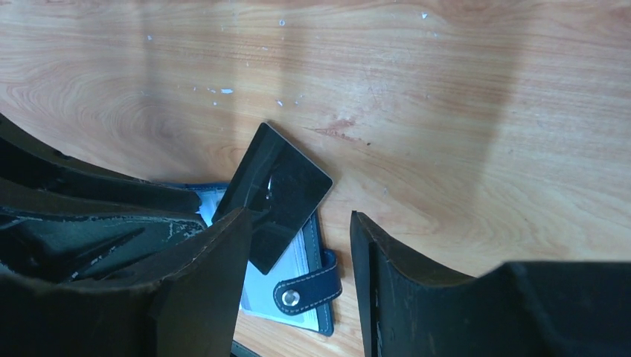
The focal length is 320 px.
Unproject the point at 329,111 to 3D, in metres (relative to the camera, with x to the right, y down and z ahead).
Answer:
(0.009, -0.033, 0.163)

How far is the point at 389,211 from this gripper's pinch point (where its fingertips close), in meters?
0.048

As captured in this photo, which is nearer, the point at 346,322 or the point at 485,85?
the point at 485,85

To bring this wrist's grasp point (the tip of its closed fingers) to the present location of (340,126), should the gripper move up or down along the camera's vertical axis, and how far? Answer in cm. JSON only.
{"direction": "up", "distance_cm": 4.4}

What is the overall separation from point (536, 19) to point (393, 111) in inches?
2.39

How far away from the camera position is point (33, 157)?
162mm

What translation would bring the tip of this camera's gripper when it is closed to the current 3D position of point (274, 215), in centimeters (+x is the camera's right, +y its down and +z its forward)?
(-1.7, 0.5, 4.1)

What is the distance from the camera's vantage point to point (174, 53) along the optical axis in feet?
0.658

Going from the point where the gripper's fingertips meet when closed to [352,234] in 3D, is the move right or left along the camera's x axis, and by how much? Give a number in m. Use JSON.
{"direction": "right", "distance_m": 0.023}

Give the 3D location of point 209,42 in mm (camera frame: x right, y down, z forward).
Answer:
(-60, -78, 185)

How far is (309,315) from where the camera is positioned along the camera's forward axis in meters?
0.204

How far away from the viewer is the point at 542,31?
0.113 metres

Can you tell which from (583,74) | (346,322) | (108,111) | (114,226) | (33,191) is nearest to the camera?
(583,74)

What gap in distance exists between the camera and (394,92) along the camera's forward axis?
14.4 cm

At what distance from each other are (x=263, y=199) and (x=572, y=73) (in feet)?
0.505

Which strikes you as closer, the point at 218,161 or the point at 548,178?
the point at 548,178

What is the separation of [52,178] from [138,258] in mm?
62

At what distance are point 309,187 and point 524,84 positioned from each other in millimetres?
107

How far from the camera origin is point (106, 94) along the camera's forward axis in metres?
0.248

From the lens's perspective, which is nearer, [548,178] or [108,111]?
[548,178]

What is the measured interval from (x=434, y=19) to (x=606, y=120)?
72mm

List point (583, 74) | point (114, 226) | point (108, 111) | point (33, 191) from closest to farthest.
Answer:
point (583, 74) < point (33, 191) < point (114, 226) < point (108, 111)

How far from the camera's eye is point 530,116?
0.123m

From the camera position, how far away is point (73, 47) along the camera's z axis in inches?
9.83

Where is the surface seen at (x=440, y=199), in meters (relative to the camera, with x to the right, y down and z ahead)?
(0.060, 0.011, 0.150)

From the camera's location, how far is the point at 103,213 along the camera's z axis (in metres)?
0.160

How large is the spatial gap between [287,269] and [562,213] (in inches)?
5.65
